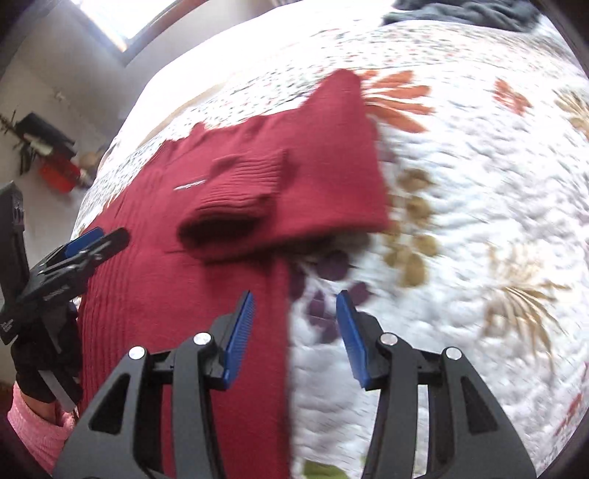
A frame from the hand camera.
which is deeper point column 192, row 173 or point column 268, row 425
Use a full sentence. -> Comparing how far point column 192, row 173 and point column 268, row 425 are from the camera, the farther is point column 192, row 173.
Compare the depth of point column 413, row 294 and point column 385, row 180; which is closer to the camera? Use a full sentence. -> Weighing point column 413, row 294 against point column 385, row 180 for camera distance, the nearer is point column 413, row 294.
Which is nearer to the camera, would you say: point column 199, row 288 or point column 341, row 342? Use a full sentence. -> Comparing how far point column 199, row 288 and point column 341, row 342 are from the camera, the nearer is point column 341, row 342.
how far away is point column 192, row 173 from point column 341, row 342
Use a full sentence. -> The straight-line distance between point column 341, row 342 and point column 192, row 173 is 0.278 metres.
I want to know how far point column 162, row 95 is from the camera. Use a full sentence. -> The range from the camera to point column 162, row 95 is 0.660 metres.
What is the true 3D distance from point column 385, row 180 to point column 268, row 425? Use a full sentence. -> The estimated distance from point column 268, row 425 to point column 385, row 180 is 0.205 metres.
